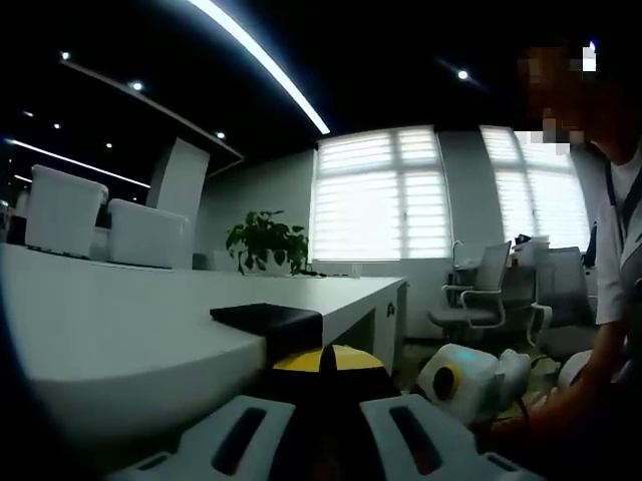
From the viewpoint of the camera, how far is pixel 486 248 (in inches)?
57.81

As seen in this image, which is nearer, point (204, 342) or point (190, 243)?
point (204, 342)

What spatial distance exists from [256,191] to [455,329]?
3.33 metres

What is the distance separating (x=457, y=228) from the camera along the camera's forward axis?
2.06 meters

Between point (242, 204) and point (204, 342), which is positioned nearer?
point (204, 342)

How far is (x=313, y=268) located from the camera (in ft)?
8.96

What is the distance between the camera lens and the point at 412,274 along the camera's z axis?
7.325 ft

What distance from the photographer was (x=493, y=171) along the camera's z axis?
1929 millimetres

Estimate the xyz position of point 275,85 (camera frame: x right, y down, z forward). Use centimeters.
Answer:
(-66.4, -199.2, 206.8)

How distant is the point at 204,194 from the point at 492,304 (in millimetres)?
5074

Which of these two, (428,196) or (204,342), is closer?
(204,342)

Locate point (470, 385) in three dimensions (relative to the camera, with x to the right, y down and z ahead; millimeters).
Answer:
(91, 90, 88)

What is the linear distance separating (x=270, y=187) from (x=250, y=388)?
11.181 ft

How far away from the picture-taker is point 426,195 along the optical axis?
2315 mm

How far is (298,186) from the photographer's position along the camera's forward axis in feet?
9.82

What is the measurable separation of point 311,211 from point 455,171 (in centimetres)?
197.1

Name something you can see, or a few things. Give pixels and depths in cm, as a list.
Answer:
- potted plant [266, 241]: 96.4 cm

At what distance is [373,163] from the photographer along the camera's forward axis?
2.66 meters
